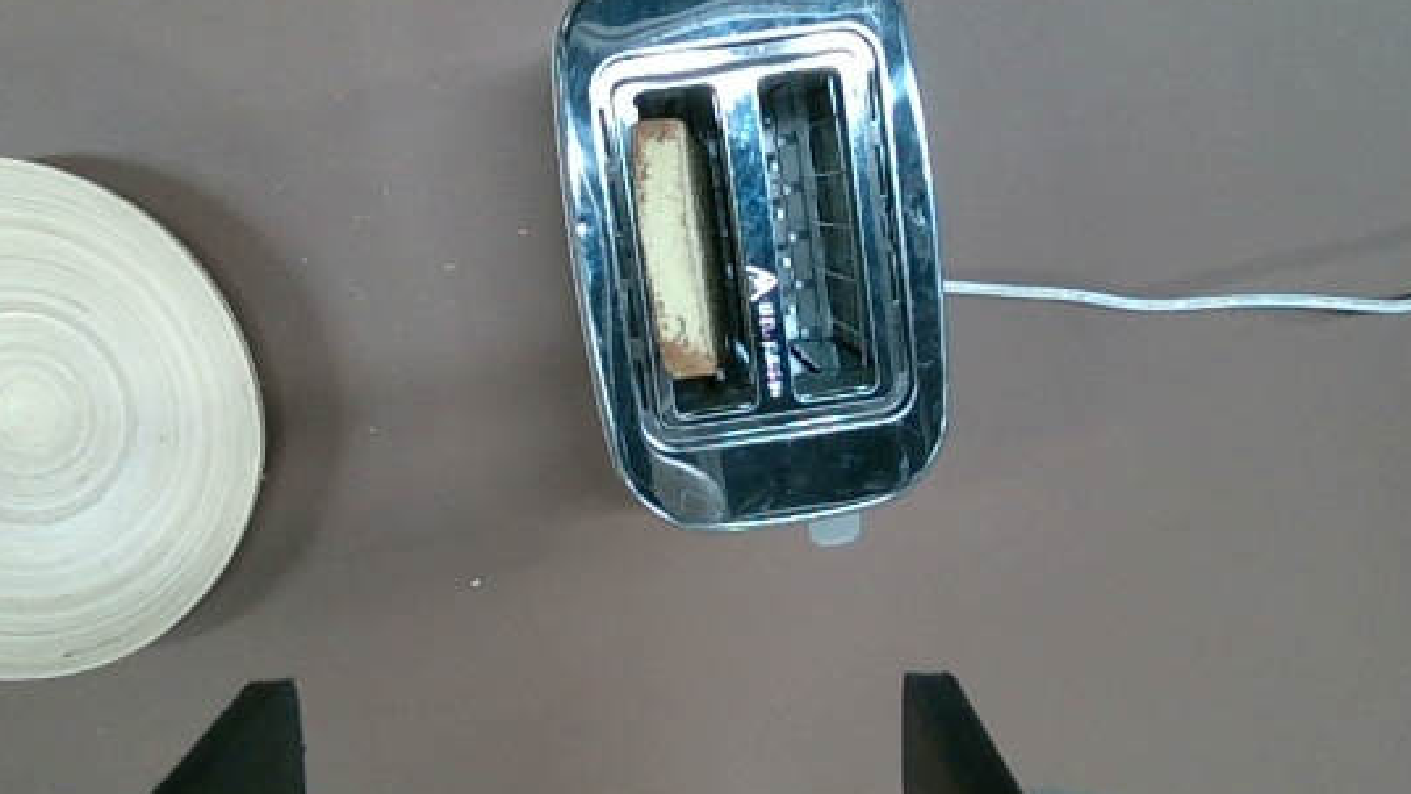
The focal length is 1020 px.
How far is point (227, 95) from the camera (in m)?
0.59
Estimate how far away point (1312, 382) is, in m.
0.63
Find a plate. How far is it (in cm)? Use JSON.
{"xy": [43, 393], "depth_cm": 57.6}
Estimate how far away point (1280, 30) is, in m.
0.60
